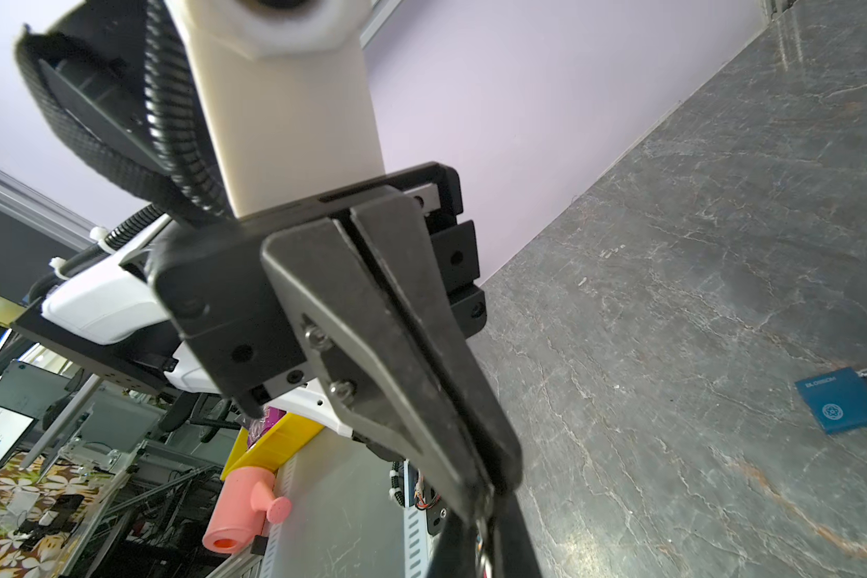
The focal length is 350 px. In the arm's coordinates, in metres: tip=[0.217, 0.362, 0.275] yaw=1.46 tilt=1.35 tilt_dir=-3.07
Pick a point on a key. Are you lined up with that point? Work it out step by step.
Key: at (482, 520)
Going straight down, the gripper lands at: (477, 500)
Offset right in the picture ≈ 0.016 m
Offset up in the picture ≈ -0.012 m
Picture right, in the arm's axes = (cos(yaw), sin(yaw)) = (cos(1.46), sin(1.46)) = (0.111, 0.994)
Picture up, in the arm's axes = (-sin(yaw), cos(yaw)) = (-0.994, 0.111)
Move = offset right × picture right + offset up × picture up = 0.016 × (0.111, 0.994) + (-0.012) × (-0.994, 0.111) = (0.014, 0.015) m
Goal = tip + move = (0.217, 0.362) + (0.014, 0.015) = (0.231, 0.377) m
Length of the move = √(0.014² + 0.015²) = 0.021 m
Lined up (within 0.02 m)? 0.021 ≥ 0.02, so no
